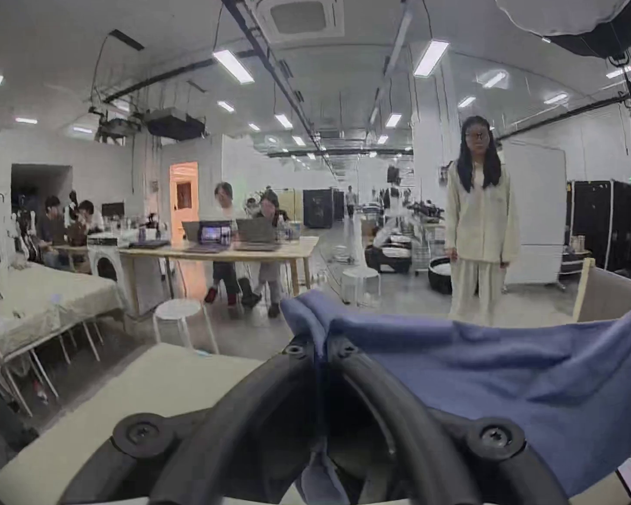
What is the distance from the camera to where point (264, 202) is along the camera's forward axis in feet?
7.21

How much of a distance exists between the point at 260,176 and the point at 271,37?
18.965 feet

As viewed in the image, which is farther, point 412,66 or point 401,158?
point 401,158

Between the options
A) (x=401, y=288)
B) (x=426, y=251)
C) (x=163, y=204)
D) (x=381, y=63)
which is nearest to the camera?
(x=401, y=288)

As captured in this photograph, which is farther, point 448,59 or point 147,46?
point 448,59

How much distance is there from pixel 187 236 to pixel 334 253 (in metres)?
3.03

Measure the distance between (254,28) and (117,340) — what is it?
162.39 inches

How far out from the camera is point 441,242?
3.35 metres

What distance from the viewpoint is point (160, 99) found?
524.9cm

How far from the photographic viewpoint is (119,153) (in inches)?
204.63

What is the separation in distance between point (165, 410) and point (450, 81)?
6865 millimetres

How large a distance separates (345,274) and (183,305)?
1.33 meters

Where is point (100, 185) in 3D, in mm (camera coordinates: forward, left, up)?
(4738, 5710, 1618)

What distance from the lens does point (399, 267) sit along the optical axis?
11.171 feet

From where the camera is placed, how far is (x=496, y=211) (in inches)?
45.01

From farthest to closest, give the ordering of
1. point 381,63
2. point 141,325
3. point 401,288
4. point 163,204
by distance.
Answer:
point 163,204, point 381,63, point 401,288, point 141,325

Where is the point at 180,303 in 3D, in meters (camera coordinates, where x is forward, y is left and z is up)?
(1.485, 0.906, -0.356)

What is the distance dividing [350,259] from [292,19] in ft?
11.94

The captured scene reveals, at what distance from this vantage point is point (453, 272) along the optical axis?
1419 mm

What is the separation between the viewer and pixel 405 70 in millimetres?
5003

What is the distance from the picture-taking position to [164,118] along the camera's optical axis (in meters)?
4.70

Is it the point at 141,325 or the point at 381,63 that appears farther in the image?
the point at 381,63

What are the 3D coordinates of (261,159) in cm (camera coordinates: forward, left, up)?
(773.4, 183.8, 310.5)
